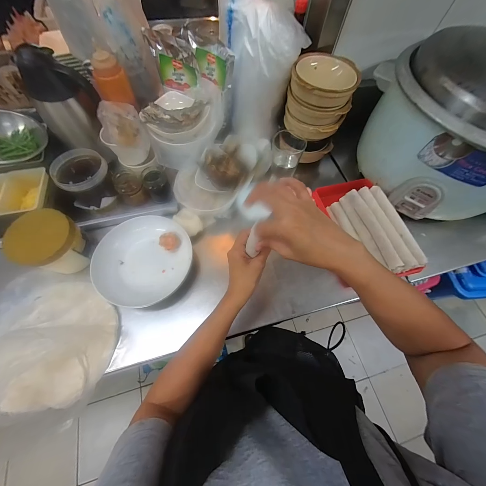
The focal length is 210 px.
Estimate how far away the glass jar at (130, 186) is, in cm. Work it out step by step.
Edges: (123, 170), (137, 206)
Real size ~ 10.7 cm
Size in pixels = sqrt((137 - 123)**2 + (206 - 170)**2) = 39 px
Depth = focal length * real size / size in pixels = 210 * 10.7 / 39 = 57.6 cm
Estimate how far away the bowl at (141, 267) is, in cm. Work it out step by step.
Edges: (90, 262), (192, 262)
Real size ~ 24.9 cm
Size in pixels = 192 - 90 = 102 px
Depth = focal length * real size / size in pixels = 210 * 24.9 / 102 = 51.3 cm
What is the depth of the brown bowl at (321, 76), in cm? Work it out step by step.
Edges: (290, 80), (360, 80)
Real size ~ 17.3 cm
Size in pixels = 360 - 290 = 70 px
Depth = focal length * real size / size in pixels = 210 * 17.3 / 70 = 51.9 cm
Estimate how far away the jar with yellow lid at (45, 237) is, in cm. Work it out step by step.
Edges: (2, 242), (85, 242)
Real size ~ 18.0 cm
Size in pixels = 85 - 2 = 83 px
Depth = focal length * real size / size in pixels = 210 * 18.0 / 83 = 45.5 cm
